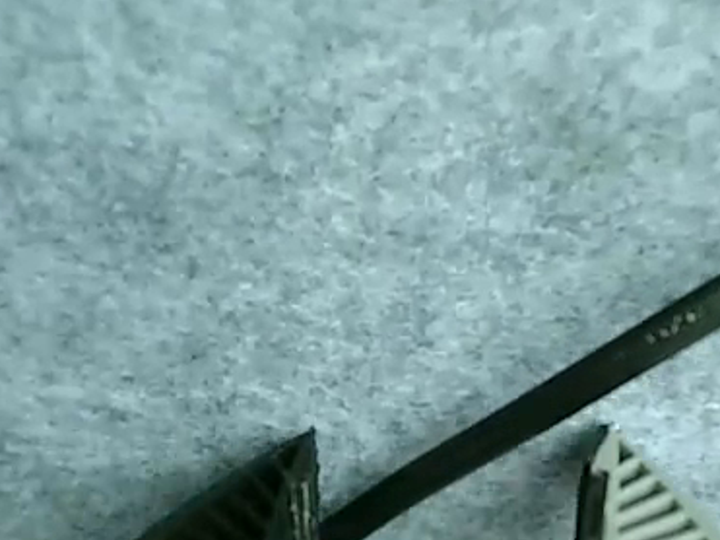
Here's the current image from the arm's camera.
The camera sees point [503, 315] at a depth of 117 millimetres.
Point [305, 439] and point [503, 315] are 33 millimetres apart.
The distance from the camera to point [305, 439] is 122 millimetres.
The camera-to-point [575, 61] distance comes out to 103 millimetres.
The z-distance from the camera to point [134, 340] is 119 millimetres.
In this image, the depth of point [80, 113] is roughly 106 millimetres.
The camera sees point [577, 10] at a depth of 101 millimetres.
